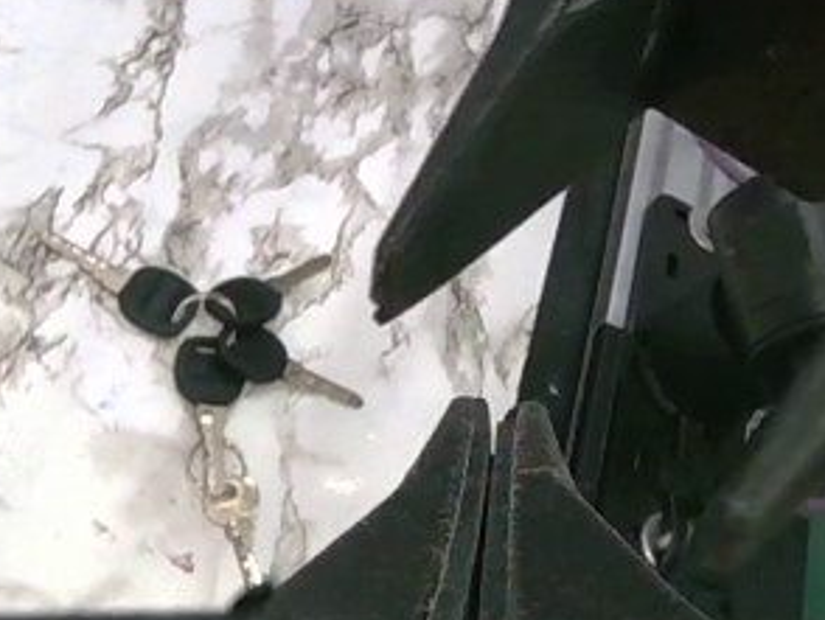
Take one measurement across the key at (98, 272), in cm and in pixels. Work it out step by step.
Physical size ~ 6.0 cm
Edge pixels: (46, 246), (192, 319)
Size in the image = sqrt((192 - 46)**2 + (319 - 246)**2) = 163 px
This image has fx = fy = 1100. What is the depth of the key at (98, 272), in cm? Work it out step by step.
Depth = focal length * physical size / size in the image = 1100 * 6.0 / 163 = 40.5 cm
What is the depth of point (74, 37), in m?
0.459
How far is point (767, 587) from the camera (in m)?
0.506
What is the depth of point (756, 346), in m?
0.421
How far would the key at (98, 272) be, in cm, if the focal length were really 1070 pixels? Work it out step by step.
Depth = focal length * physical size / size in the image = 1070 * 6.0 / 163 = 39.4 cm
